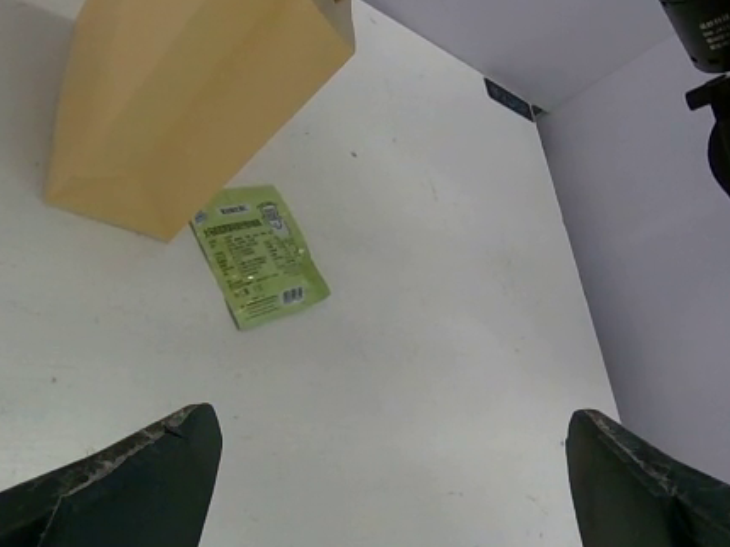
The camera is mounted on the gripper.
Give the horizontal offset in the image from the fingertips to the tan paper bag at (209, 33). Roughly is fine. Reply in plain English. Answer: Just about 0.09 m to the left.
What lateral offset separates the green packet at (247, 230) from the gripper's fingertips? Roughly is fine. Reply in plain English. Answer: 0.12 m to the left, roughly.
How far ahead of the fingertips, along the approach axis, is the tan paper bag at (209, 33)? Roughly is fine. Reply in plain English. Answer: Around 0.22 m to go.
